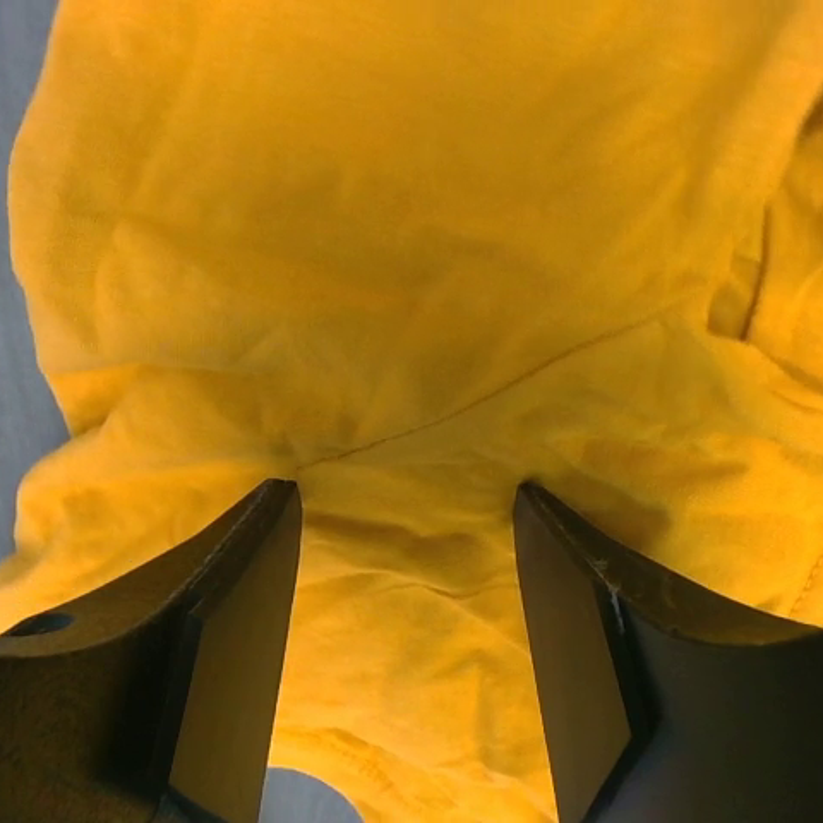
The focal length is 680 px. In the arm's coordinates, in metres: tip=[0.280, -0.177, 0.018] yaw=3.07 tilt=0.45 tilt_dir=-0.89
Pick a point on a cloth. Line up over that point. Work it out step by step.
Cloth: pixel (410, 258)
Spot straight below the gripper: (406, 497)
Offset right in the image ≈ -0.001 m
Offset up in the image ≈ 0.052 m
Image right, in the arm's axes = (cos(yaw), sin(yaw)) = (cos(3.07), sin(3.07)) = (-0.997, 0.072)
Image up, in the arm's axes = (-sin(yaw), cos(yaw)) = (-0.072, -0.997)
Move = offset right × image right + offset up × image up = -0.001 × (-0.997, 0.072) + 0.052 × (-0.072, -0.997) = (-0.003, -0.052) m
New position = tip + move = (0.280, -0.177) + (-0.003, -0.052) = (0.277, -0.229) m
Distance to move = √((-0.003)² + (-0.052)²) = 0.052 m
Lined up before the move (within 0.02 m)? 0.052 ≥ 0.02, so no
